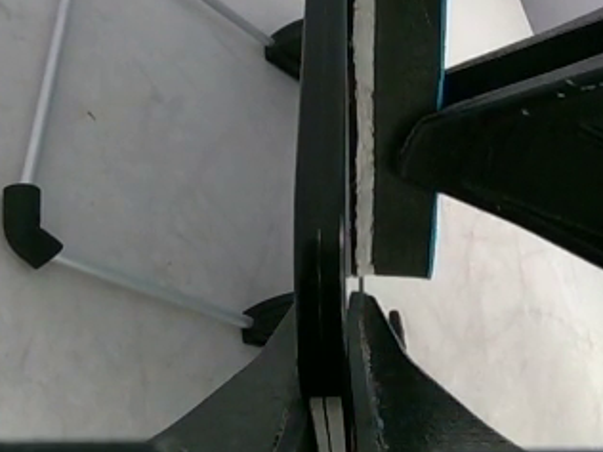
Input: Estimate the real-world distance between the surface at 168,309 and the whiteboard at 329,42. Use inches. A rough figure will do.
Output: 7 in
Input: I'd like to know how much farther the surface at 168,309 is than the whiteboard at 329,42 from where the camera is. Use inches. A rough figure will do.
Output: 6 in
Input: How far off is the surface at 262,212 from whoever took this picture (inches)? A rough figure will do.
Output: 13 in
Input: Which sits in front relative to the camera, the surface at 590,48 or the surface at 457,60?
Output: The surface at 590,48
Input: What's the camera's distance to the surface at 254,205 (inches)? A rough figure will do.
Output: 13 in
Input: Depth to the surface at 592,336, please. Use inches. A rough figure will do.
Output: 22 in
